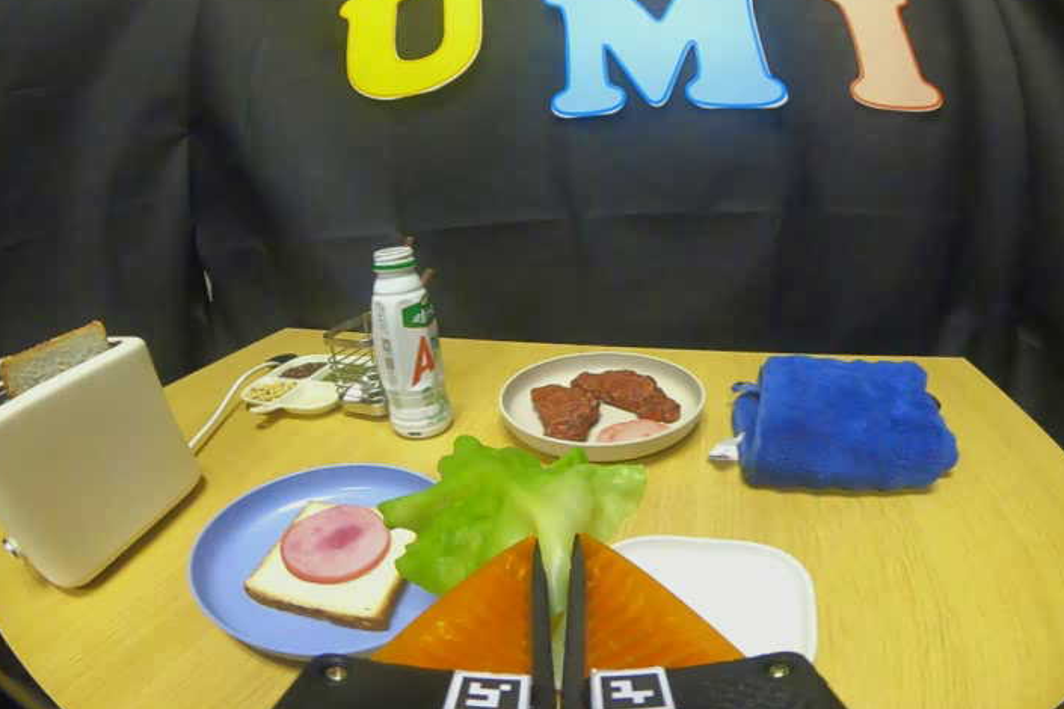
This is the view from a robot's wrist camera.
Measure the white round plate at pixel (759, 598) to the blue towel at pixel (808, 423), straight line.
17.3 cm
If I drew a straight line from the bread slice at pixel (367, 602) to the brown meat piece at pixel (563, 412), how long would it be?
28.9 cm
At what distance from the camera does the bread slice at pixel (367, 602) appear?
23.6 cm
